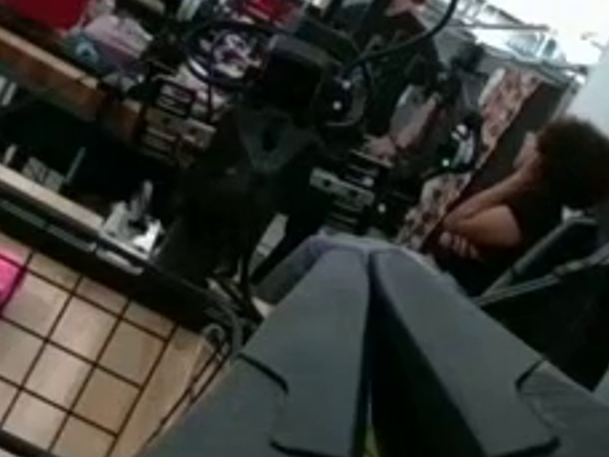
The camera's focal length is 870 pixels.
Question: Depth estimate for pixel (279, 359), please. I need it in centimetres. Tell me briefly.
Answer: Somewhere near 7.5 centimetres.

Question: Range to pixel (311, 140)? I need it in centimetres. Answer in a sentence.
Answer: I'd say 59.8 centimetres.

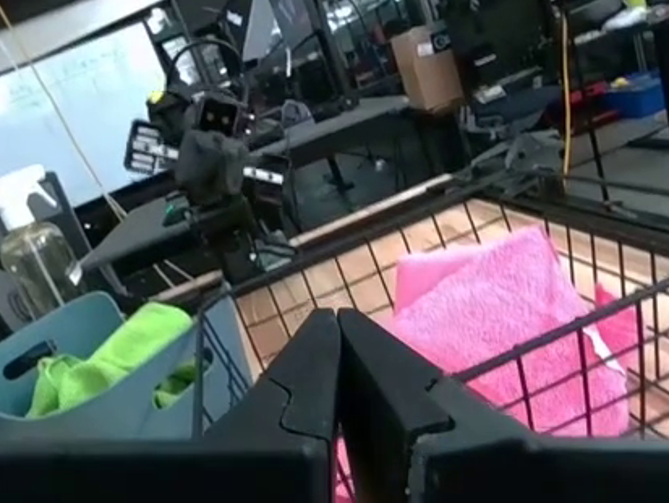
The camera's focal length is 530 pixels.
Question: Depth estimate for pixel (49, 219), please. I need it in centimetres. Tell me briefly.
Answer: Somewhere near 61.8 centimetres.

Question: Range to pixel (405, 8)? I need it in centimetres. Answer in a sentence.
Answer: I'd say 271.9 centimetres.

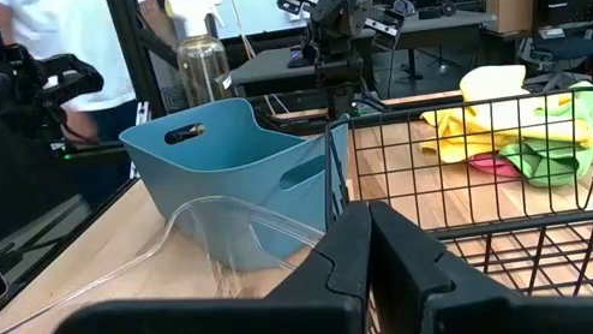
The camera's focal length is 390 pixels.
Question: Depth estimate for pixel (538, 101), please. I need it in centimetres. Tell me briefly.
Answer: Somewhere near 44.9 centimetres.

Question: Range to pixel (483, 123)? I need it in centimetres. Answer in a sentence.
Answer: I'd say 48.3 centimetres.

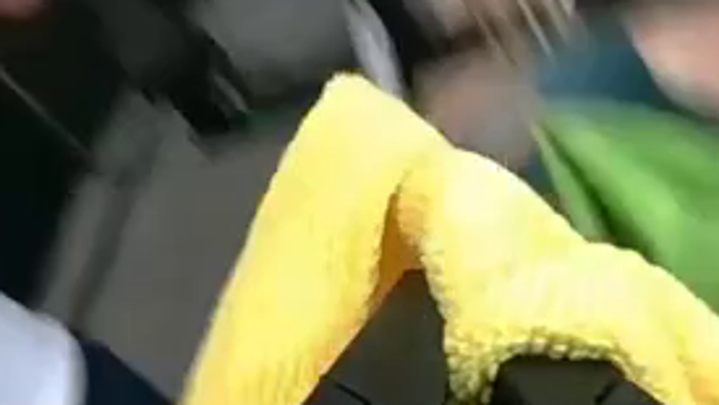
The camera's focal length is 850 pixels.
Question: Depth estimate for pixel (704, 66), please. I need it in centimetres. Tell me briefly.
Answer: Somewhere near 66.6 centimetres.

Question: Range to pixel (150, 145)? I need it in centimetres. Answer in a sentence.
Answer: I'd say 290.9 centimetres.

